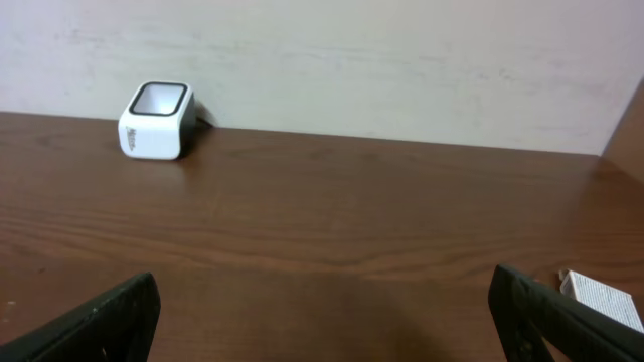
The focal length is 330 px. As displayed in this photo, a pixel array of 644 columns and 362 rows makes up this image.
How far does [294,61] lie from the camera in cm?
55.0

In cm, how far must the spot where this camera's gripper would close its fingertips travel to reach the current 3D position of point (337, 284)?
22.6

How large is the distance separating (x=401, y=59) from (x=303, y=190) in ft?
0.940

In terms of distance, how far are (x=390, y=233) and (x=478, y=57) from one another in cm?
36.0

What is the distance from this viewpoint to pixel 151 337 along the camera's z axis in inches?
3.54

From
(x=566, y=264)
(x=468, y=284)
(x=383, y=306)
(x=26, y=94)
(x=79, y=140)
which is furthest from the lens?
(x=26, y=94)

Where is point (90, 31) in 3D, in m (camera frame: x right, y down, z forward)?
(-0.380, -0.246, 0.536)

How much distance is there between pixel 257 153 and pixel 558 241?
427 mm

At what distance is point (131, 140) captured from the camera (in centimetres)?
46.2

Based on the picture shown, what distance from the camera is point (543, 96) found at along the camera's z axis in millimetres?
565

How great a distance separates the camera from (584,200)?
47.1 cm

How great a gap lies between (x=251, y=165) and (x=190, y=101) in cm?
14.3

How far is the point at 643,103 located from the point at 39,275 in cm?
86.6

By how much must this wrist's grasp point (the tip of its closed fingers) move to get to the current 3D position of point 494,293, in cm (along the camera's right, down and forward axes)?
(5.0, -0.3, -0.3)

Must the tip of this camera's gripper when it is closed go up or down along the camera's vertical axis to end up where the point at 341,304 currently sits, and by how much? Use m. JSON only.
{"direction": "down", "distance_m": 0.077}

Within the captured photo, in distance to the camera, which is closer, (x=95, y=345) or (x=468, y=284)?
(x=95, y=345)

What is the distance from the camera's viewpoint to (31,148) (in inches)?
19.24

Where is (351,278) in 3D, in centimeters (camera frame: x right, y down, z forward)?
(3.2, 9.6, 31.8)

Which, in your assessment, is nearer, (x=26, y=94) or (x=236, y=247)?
(x=236, y=247)

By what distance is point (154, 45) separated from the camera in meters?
0.540

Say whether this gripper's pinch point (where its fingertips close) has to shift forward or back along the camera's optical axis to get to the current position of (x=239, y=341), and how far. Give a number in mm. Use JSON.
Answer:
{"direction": "forward", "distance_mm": 160}

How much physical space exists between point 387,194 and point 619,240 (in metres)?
0.284

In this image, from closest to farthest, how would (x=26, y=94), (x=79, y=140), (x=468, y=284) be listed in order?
1. (x=468, y=284)
2. (x=79, y=140)
3. (x=26, y=94)

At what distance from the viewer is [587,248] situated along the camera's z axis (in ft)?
1.246

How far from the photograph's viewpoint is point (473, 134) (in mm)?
604

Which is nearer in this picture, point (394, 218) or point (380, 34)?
point (394, 218)

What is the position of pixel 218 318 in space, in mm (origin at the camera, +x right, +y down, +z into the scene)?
(-83, 115, 271)
